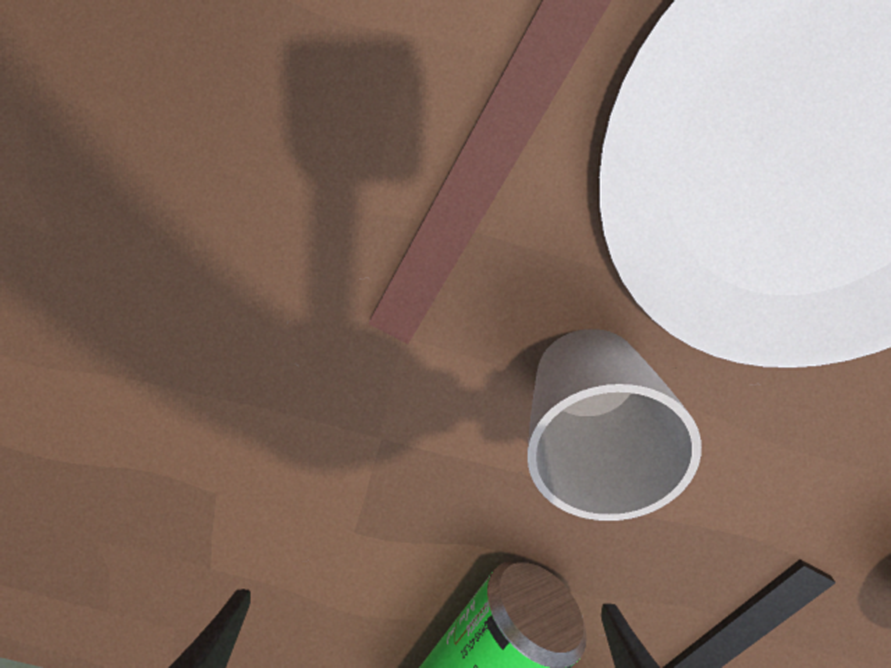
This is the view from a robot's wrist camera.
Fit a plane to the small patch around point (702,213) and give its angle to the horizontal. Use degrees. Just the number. 0
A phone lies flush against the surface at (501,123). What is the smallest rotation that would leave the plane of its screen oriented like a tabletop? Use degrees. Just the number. 0
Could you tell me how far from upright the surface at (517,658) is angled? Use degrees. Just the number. 70
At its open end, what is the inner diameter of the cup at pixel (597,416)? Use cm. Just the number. 5.1
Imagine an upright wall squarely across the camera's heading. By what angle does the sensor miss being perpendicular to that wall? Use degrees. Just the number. 26
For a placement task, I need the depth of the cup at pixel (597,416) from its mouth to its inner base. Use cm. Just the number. 5.2
